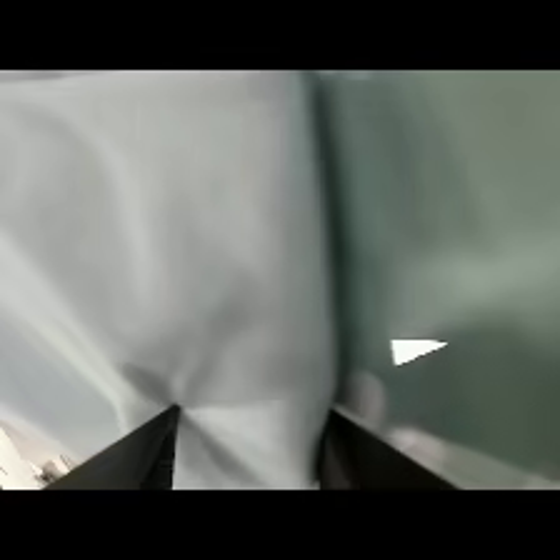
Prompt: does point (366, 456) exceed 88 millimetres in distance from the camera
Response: Yes

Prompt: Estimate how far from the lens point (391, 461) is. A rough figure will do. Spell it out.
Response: One hundred forty-seven millimetres

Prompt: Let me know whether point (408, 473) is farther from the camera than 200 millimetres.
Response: No

